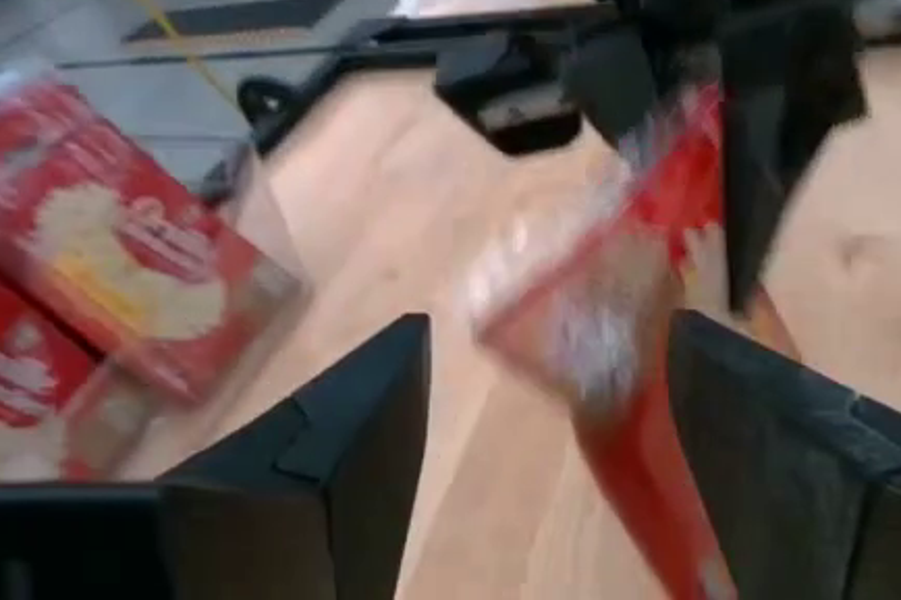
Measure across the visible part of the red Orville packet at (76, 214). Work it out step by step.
Real size ~ 10.5 cm
Endpoints: (25, 289), (129, 139)
Size in pixels = sqrt((129 - 25)**2 + (289 - 139)**2) = 183 px
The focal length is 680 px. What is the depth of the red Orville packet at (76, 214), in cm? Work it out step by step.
Depth = focal length * real size / size in pixels = 680 * 10.5 / 183 = 39.0 cm
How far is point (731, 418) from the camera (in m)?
0.083
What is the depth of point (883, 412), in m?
0.070
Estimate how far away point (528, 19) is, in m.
0.638
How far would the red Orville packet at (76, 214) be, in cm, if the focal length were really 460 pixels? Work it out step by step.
Depth = focal length * real size / size in pixels = 460 * 10.5 / 183 = 26.4 cm
